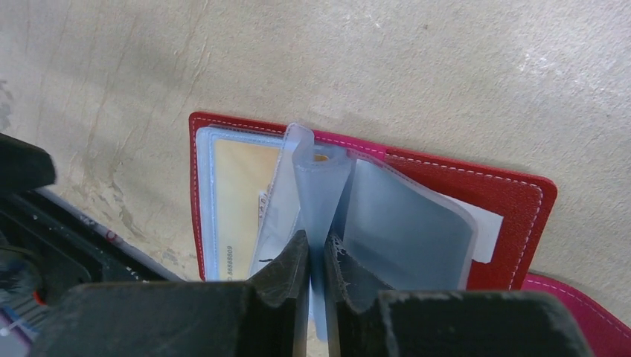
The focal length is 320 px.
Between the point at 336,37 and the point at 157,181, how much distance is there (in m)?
0.133

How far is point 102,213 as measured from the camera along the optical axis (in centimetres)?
21.9

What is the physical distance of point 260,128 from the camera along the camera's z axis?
15.0cm

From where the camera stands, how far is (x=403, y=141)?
0.427ft

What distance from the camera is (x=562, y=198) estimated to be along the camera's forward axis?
0.116 m

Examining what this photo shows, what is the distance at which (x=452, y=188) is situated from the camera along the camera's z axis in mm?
124

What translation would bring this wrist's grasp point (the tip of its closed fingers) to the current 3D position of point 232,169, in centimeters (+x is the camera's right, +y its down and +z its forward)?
(-4.1, -3.2, 0.8)

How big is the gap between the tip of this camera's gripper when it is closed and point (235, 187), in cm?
4.8

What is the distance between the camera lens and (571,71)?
0.339 ft

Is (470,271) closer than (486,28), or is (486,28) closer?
(486,28)

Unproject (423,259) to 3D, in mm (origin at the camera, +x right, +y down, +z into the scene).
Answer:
(40, 30, 127)

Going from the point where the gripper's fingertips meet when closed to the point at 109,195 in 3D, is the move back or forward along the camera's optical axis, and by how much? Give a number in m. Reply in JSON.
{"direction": "forward", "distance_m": 0.062}

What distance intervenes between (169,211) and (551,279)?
0.640 ft

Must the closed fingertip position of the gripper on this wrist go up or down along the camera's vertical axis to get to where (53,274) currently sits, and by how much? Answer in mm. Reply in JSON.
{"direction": "down", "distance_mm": 45}

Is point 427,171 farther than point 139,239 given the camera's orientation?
No

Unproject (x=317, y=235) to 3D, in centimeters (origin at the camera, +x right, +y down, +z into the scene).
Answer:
(-0.2, 2.1, 13.1)

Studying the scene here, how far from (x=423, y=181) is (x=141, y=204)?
0.171 meters

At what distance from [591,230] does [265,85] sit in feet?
0.460

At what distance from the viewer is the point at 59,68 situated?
19.0 centimetres

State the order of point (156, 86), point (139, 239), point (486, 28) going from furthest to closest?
point (139, 239) > point (156, 86) > point (486, 28)

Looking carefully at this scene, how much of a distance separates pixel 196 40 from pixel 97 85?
0.077m

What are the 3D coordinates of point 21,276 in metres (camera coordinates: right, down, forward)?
(-0.235, 0.073, 0.251)

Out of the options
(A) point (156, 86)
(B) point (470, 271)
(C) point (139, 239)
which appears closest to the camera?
(B) point (470, 271)

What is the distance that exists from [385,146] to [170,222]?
141mm

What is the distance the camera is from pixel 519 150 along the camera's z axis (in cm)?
11.6

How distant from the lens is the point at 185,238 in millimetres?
196
